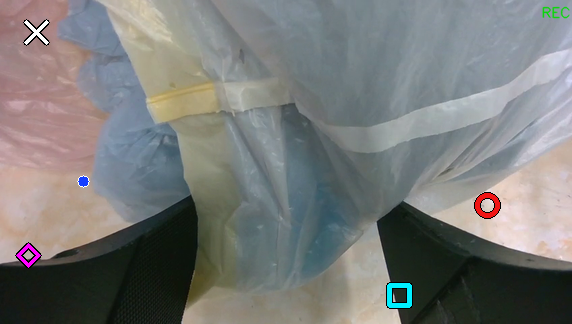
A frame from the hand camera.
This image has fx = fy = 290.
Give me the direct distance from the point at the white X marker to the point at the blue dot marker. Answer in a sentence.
The point at the white X marker and the point at the blue dot marker sit about 11.9 centimeters from each other.
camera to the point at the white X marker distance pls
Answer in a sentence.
The distance between the lens and the point at the white X marker is 20.6 centimeters.
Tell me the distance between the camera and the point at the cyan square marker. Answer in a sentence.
The point at the cyan square marker appears at a camera distance of 11.5 centimeters.
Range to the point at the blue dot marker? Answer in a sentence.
As far as I can tell, the point at the blue dot marker is 18.0 centimeters from the camera.
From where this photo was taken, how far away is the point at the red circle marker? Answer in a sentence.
The point at the red circle marker lies at roughly 18.5 centimeters from the camera.
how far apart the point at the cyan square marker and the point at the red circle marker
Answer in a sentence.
From the point at the cyan square marker to the point at the red circle marker it is 11.1 centimeters.
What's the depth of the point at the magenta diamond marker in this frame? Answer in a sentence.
The point at the magenta diamond marker sits 16.8 centimeters from the camera.
